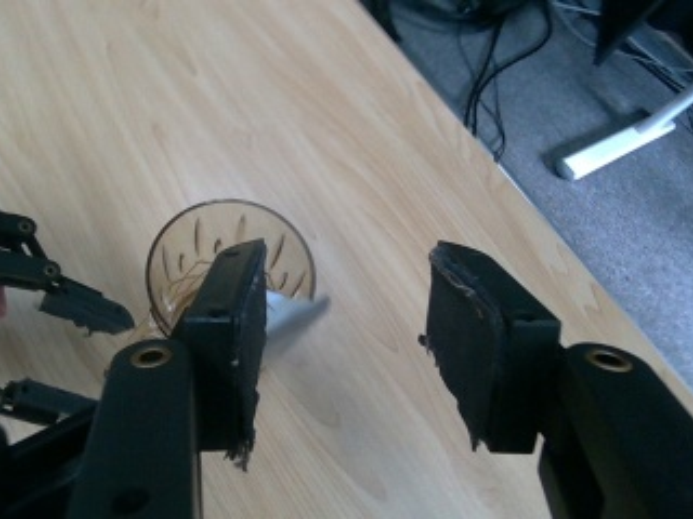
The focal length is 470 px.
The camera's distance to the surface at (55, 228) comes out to 11.6 in.
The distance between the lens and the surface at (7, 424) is 9.4 in.
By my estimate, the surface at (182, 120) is 14.1 in from the camera.
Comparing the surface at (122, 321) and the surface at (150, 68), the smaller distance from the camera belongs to the surface at (122, 321).
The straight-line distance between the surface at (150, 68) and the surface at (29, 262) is 9.5 in.
